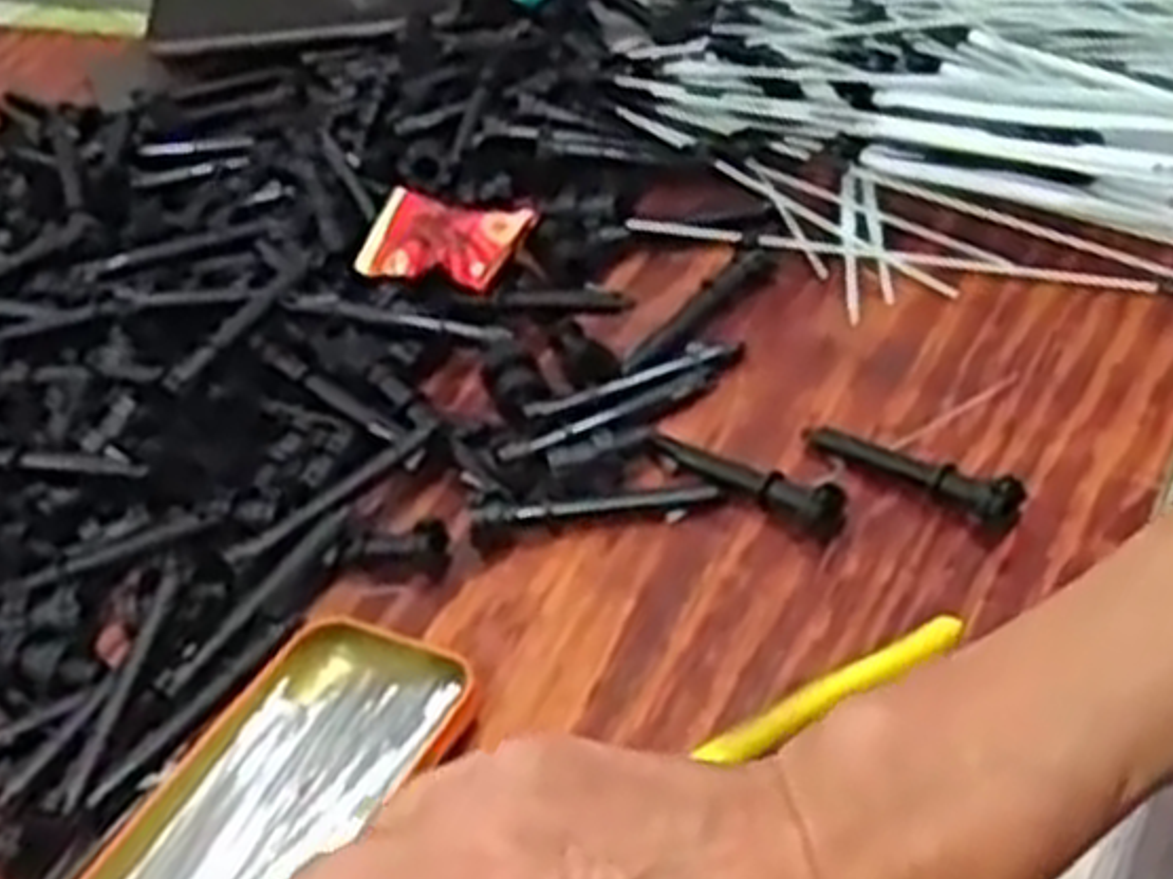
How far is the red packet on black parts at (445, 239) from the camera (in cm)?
73.4
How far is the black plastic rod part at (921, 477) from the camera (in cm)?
62.1
